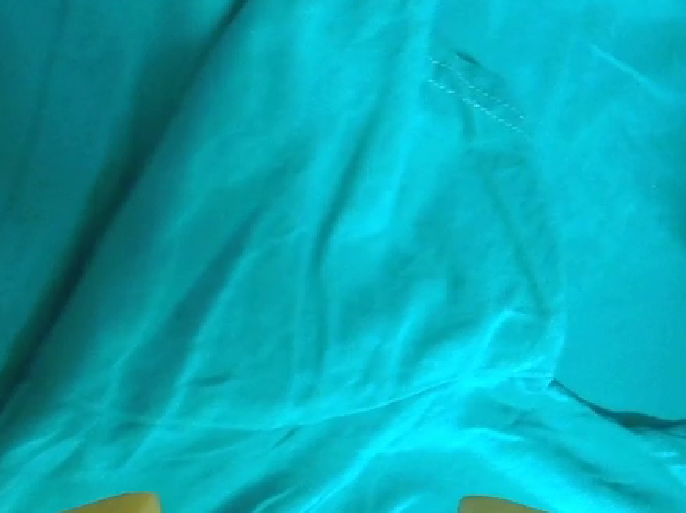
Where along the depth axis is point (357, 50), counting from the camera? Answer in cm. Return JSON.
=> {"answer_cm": 16.1}
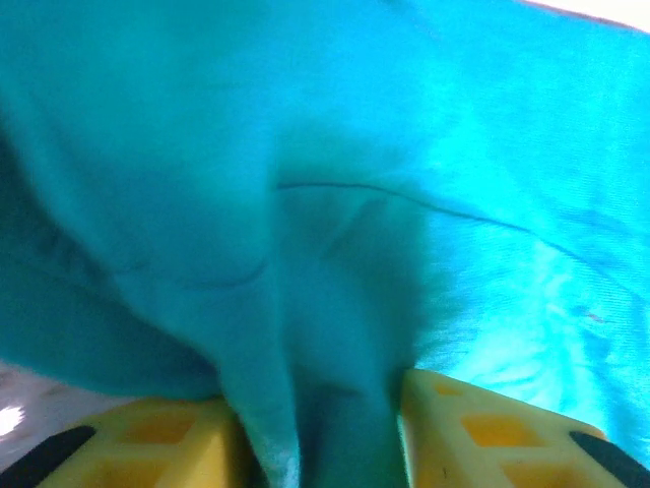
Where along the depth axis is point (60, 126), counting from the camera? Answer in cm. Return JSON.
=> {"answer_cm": 6.8}
